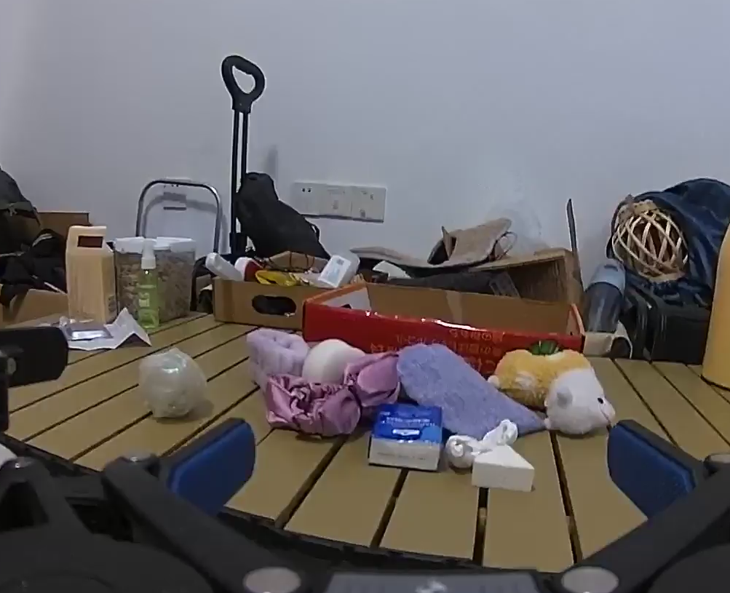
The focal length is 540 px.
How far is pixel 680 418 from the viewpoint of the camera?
0.487m

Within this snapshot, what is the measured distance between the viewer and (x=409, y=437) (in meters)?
0.389

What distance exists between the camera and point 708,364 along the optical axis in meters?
0.614

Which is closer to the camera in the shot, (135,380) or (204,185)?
(135,380)

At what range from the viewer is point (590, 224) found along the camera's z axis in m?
1.249

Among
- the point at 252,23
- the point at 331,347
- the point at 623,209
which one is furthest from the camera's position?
the point at 252,23

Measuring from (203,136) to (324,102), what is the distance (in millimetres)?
375

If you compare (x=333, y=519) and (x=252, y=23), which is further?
(x=252, y=23)

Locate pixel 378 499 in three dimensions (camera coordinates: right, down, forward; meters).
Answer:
(0.007, 0.134, 0.342)

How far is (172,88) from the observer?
1.476 metres

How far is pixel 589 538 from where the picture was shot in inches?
11.31

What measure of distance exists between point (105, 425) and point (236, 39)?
51.55 inches

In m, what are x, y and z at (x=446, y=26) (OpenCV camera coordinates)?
(0.194, -0.700, 1.269)

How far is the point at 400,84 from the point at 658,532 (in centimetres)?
138.7

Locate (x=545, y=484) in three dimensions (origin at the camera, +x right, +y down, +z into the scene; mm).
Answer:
(129, 138, 364)

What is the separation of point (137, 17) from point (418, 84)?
0.967 metres

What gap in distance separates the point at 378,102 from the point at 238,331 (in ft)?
2.650

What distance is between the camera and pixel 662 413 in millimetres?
503

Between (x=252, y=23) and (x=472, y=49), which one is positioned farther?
(x=252, y=23)

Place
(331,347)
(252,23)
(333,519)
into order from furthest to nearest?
(252,23), (331,347), (333,519)

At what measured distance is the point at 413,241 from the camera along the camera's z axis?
1.370 metres

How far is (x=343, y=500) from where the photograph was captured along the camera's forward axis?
0.339 m

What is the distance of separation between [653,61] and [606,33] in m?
0.143
